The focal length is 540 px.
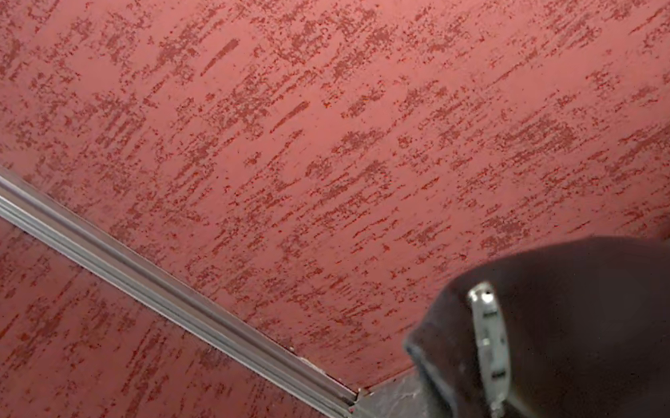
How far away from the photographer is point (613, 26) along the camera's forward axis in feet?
1.385

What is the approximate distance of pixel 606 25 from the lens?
424mm

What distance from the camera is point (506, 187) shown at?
0.584 metres

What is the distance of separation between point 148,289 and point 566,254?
78.8 cm

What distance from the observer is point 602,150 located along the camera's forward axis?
0.514 m

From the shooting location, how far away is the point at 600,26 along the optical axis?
0.426m

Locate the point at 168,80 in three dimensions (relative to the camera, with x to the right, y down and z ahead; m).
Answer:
(-0.163, -0.129, 0.616)

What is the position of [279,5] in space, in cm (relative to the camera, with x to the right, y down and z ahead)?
(-4.9, -17.8, 51.3)

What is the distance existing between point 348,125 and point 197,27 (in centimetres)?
16.8

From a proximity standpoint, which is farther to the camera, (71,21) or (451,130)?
(71,21)

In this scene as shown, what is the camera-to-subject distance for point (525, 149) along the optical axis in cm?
54.0

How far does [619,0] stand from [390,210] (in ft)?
1.139

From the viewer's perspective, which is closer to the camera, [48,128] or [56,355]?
[48,128]

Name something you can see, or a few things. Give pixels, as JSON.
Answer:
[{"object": "buckle", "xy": [489, 352]}]

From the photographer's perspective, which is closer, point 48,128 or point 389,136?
point 389,136

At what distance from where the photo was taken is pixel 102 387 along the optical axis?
789 millimetres

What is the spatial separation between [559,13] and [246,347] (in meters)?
0.651

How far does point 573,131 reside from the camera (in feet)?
1.667
